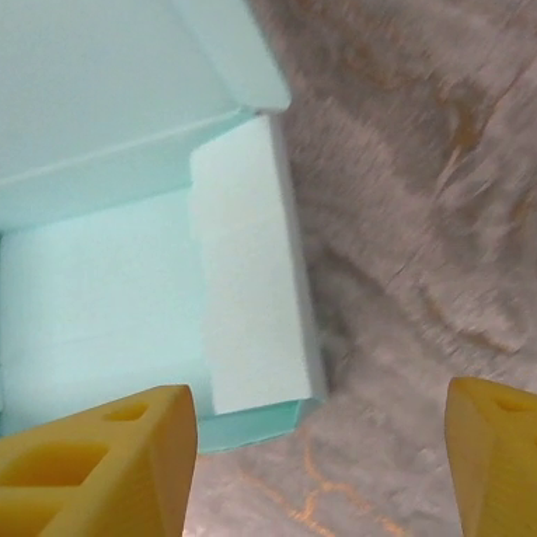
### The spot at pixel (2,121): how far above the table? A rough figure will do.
78 mm

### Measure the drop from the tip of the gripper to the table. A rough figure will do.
117 mm

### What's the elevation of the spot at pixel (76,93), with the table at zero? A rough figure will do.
79 mm

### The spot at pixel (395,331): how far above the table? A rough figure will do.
0 mm

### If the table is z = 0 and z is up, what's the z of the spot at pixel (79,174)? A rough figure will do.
39 mm

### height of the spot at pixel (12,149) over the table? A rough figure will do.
63 mm

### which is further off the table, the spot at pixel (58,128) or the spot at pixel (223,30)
the spot at pixel (223,30)

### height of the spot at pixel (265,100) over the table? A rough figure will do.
53 mm

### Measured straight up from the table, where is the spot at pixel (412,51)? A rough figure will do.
0 mm

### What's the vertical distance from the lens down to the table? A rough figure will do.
213 mm

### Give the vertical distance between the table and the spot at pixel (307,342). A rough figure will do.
44 mm

